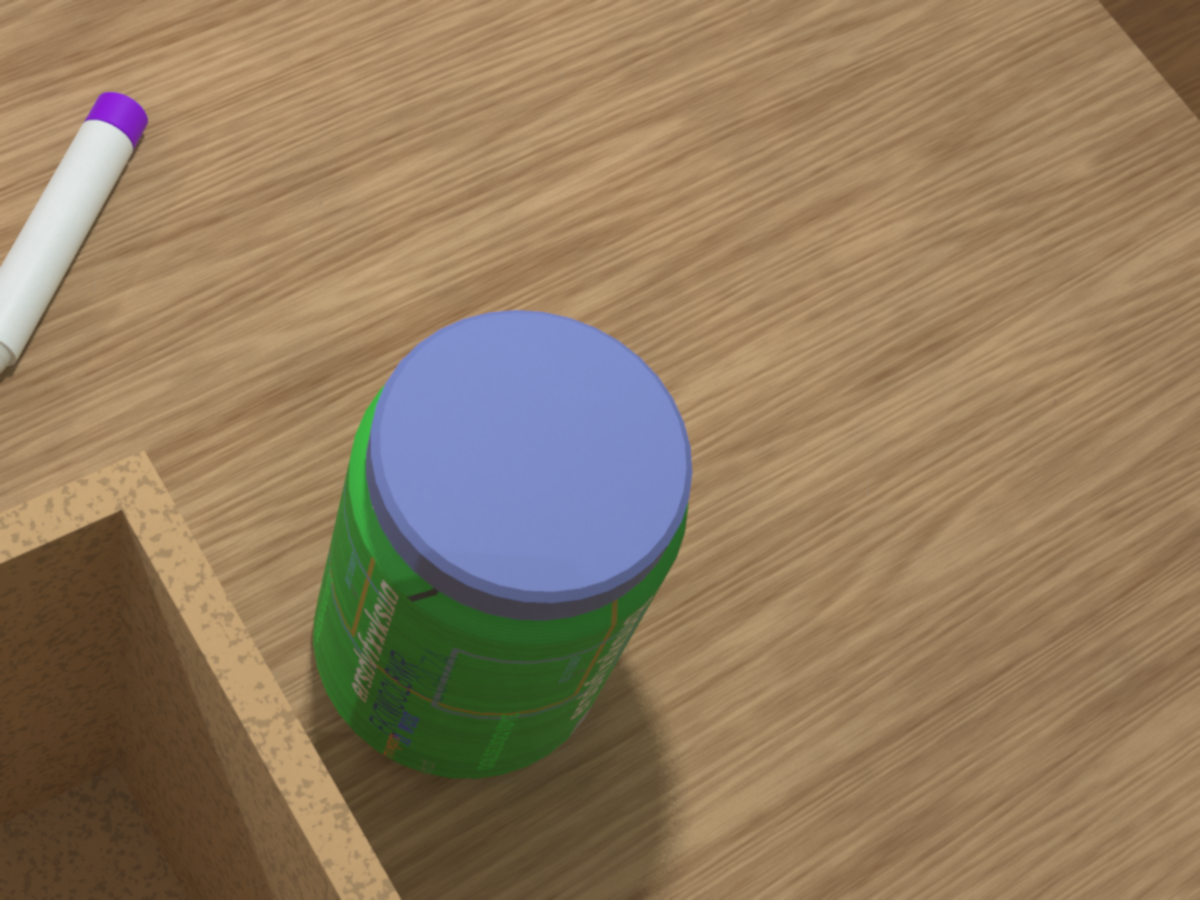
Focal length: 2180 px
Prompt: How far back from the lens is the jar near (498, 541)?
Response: 511mm.

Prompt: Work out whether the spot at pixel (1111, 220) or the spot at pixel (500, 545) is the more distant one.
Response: The spot at pixel (1111, 220).

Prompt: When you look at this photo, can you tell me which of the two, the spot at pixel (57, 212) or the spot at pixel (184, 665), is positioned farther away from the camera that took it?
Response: The spot at pixel (57, 212).

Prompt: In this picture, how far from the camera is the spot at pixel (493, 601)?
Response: 510mm.

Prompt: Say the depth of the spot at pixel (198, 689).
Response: 459mm.

